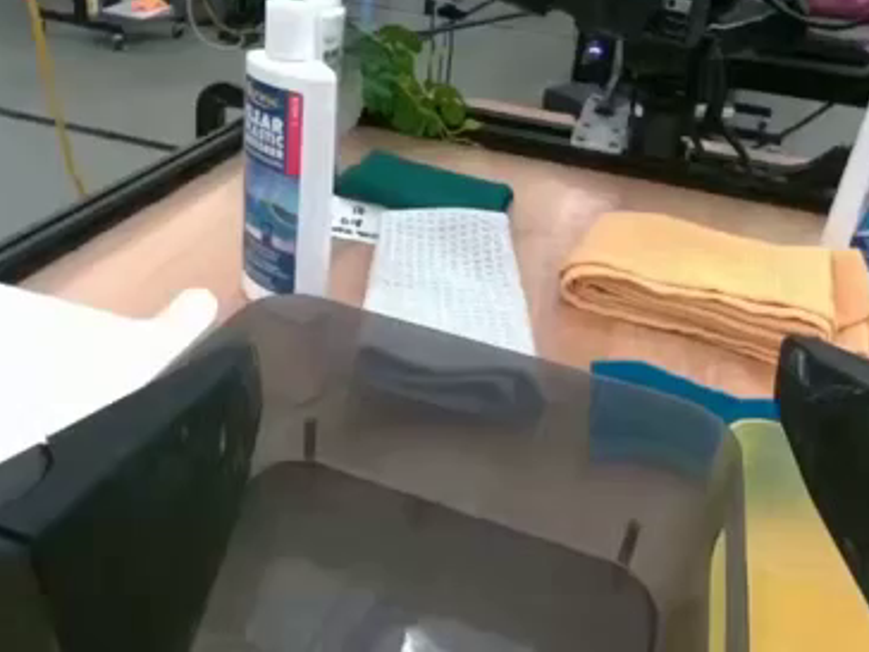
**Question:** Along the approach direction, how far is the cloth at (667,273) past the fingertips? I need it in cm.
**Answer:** 36.4 cm

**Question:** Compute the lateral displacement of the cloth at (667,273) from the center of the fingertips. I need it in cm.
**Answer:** Right 13.3 cm

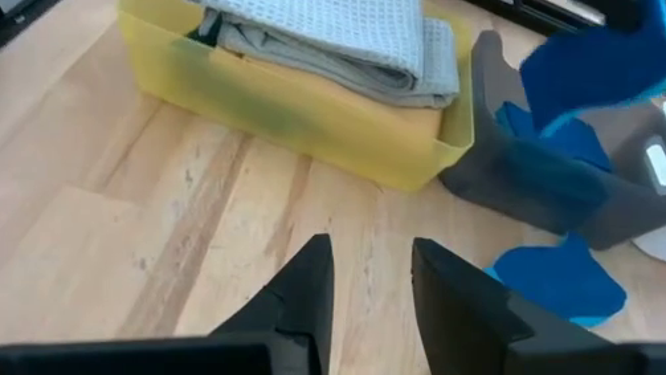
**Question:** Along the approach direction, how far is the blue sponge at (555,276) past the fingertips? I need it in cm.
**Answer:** 18.1 cm

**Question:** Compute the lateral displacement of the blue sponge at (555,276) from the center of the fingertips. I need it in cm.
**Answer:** Right 15.5 cm

